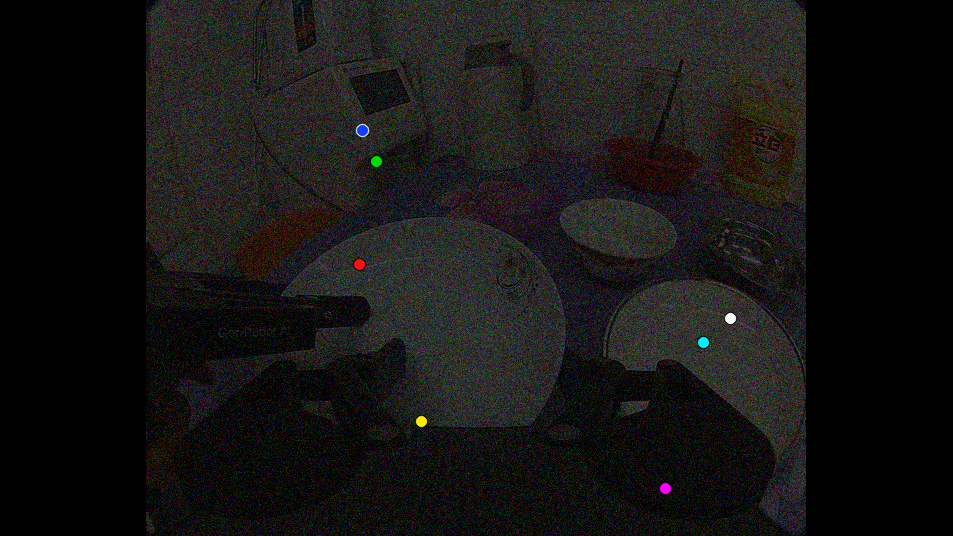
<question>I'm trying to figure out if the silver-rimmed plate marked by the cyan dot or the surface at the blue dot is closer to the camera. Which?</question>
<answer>The silver-rimmed plate marked by the cyan dot</answer>
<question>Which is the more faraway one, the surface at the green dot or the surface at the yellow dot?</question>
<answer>The surface at the green dot</answer>
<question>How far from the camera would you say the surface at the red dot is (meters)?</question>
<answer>0.183 m</answer>
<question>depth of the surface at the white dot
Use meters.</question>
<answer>0.191 m</answer>
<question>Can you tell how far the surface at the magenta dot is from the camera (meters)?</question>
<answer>0.034 m</answer>
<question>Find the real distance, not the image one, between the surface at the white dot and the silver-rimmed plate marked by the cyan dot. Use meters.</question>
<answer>0.039 m</answer>
